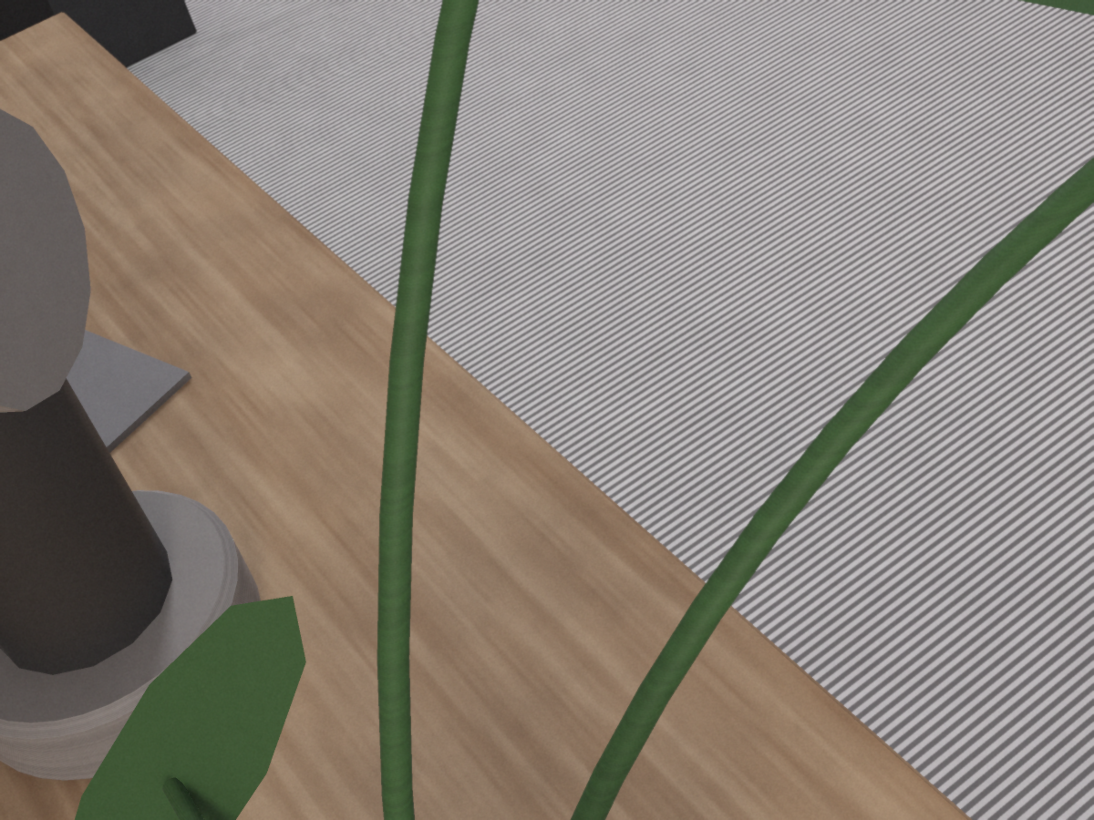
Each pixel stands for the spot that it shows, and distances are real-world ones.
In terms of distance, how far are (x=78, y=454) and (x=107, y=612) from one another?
0.062 m

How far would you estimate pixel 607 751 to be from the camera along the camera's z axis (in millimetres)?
176

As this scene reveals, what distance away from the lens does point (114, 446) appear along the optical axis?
651mm

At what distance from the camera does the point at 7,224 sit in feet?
1.377

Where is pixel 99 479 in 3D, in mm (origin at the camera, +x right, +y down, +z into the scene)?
(-152, 24, 490)

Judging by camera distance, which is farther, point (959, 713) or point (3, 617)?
point (959, 713)

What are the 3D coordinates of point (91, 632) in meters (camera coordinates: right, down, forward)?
(-0.160, 0.078, 0.505)

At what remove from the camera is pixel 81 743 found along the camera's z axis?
19.81 inches

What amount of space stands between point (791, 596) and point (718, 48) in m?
1.115

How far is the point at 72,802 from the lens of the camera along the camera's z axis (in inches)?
20.34

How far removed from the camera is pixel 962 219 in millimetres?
1898

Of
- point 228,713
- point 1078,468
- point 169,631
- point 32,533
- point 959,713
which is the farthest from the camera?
point 1078,468

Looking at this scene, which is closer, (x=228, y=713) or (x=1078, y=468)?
(x=228, y=713)

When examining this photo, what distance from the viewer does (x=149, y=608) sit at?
52.1 cm

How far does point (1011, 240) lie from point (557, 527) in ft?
1.352

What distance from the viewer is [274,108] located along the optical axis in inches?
96.51

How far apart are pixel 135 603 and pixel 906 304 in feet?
4.700

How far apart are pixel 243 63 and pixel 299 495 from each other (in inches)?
84.04

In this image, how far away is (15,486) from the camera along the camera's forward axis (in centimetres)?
45.8

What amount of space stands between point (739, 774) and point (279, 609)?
0.250 metres

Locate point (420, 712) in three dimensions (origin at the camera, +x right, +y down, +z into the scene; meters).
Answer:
(-0.045, 0.108, 0.515)

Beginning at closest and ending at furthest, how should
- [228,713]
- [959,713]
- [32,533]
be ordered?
[228,713] < [32,533] < [959,713]

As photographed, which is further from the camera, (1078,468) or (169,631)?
(1078,468)
